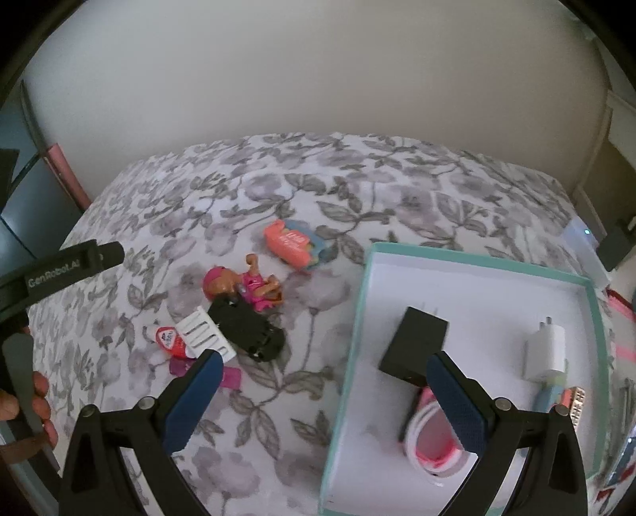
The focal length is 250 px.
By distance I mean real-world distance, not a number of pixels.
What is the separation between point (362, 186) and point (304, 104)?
281 mm

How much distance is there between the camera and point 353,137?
1.288ft

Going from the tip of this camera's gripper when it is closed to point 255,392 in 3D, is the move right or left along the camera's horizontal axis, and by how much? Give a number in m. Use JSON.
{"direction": "left", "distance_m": 0.058}

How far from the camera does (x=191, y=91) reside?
16.02 inches

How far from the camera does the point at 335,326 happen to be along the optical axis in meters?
0.213

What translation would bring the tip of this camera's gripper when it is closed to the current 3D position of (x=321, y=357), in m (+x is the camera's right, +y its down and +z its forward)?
(-0.002, 0.029, 0.071)

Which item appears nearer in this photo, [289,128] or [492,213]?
[492,213]

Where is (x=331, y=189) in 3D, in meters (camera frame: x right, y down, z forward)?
(0.012, -0.119, 0.307)

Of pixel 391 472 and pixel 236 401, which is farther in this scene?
pixel 236 401

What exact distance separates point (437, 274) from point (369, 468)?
0.186 meters

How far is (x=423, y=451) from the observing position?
13.5 cm

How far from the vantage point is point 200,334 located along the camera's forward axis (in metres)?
0.176

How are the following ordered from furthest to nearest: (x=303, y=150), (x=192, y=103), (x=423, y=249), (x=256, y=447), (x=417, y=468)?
(x=192, y=103) > (x=303, y=150) > (x=423, y=249) > (x=256, y=447) > (x=417, y=468)

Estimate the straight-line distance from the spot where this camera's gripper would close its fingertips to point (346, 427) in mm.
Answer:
87

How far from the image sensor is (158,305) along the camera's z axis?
0.821ft

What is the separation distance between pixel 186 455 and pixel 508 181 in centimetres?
56.2

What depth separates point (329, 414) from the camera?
6.84 inches

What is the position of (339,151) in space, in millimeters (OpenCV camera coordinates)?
(29, -215, 369)

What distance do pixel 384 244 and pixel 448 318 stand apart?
0.296 ft

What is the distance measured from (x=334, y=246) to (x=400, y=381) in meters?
0.152

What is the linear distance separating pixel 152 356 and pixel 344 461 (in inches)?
8.75

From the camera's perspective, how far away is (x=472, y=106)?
305 mm

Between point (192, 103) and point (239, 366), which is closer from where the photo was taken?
point (239, 366)

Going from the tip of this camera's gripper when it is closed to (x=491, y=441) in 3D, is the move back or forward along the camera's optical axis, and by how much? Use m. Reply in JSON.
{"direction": "back", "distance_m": 0.083}

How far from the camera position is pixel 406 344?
166mm

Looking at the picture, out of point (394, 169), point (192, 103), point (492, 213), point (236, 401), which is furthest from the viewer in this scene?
point (192, 103)

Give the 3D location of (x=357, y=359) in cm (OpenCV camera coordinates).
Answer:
(2.9, 6.5, 19.2)
